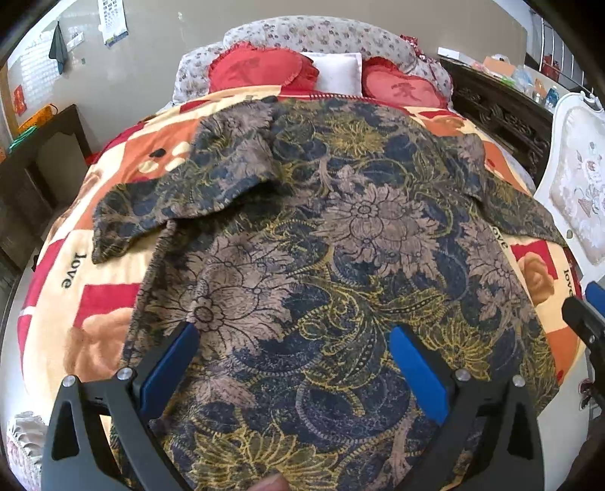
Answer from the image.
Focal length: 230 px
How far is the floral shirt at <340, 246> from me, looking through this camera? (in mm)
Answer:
approximately 219 millimetres
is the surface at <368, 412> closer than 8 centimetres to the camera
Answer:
no
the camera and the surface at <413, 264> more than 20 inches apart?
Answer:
no
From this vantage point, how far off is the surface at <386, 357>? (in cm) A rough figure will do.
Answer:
approximately 15 centimetres
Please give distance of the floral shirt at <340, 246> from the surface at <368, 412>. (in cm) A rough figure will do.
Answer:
approximately 15 centimetres
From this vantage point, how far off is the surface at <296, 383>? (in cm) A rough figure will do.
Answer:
approximately 15 centimetres
